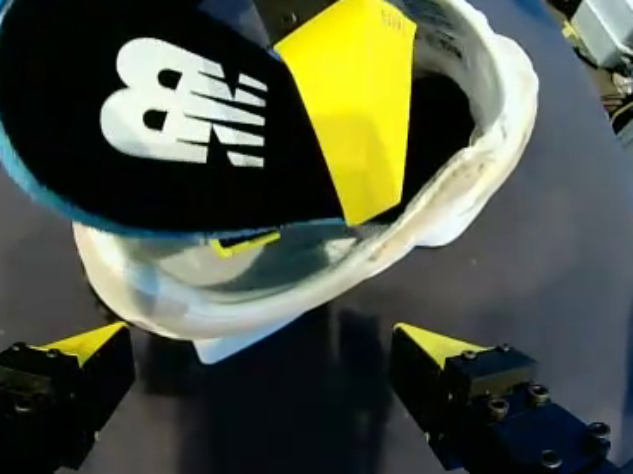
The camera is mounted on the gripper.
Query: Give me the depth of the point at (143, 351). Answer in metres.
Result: Approximately 0.179 metres.
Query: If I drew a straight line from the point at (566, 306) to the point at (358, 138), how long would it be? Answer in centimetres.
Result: ~24.8 centimetres
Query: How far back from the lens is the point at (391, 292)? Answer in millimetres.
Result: That's 208 millimetres.
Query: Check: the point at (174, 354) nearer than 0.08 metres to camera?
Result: no
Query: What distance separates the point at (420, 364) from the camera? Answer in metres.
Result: That's 0.097 metres.
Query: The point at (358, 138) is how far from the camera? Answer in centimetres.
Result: 6.9 centimetres or so.
